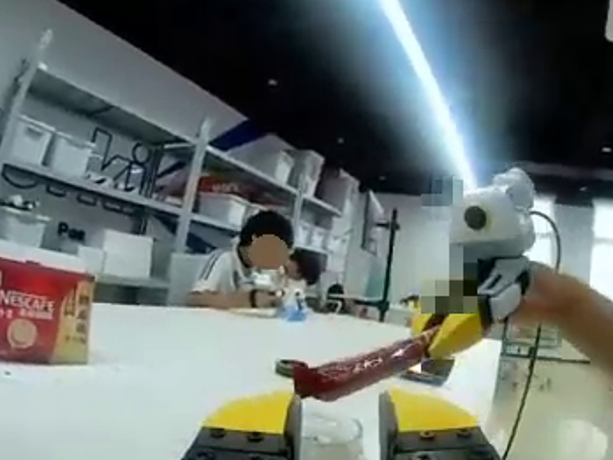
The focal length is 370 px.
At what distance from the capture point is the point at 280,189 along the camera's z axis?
3898 millimetres

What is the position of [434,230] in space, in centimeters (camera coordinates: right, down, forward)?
(196.2, 0.4, 550.8)

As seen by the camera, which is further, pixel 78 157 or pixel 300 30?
pixel 300 30

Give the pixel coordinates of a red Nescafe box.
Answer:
[16, 319]

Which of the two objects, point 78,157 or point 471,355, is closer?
point 471,355

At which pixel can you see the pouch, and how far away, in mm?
[351,369], 192 mm

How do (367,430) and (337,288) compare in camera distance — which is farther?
(337,288)

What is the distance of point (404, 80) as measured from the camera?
2979 mm

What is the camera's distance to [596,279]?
3965 mm

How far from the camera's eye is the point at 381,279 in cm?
248.6

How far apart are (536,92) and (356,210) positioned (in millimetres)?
3448

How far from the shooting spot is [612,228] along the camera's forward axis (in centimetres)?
390.7

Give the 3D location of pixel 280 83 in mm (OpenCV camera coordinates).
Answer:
(-269, -1389, 3363)

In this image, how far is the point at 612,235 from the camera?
3.897m

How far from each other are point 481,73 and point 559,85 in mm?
692

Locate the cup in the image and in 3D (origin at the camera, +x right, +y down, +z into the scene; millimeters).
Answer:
(330,446), at (9, 113, 171)

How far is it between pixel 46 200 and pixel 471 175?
5.003 metres

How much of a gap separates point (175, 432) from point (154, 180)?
300.5 centimetres

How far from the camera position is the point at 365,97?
3.425 meters

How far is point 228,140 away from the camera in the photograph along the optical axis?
12.922 ft
